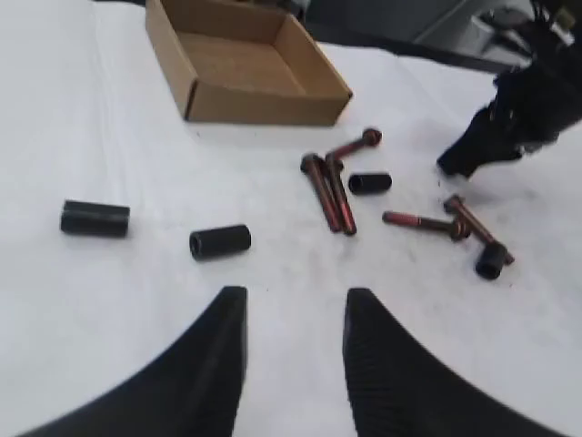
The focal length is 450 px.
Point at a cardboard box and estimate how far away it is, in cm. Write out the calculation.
Location: (241, 63)
Endpoints: (158, 59), (331, 65)
Span in the image = √((331 − 158)² + (65 − 59)²) = 173 px
Actual span ≈ 16.0 cm
Distance = focal length × actual span ÷ span in the image = 450 × 16.0 ÷ 173 = 41.6 cm
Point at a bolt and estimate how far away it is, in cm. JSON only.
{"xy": [312, 164], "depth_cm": 35.6}
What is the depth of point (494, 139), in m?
0.377
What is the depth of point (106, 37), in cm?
39.9
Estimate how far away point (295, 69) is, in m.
0.477
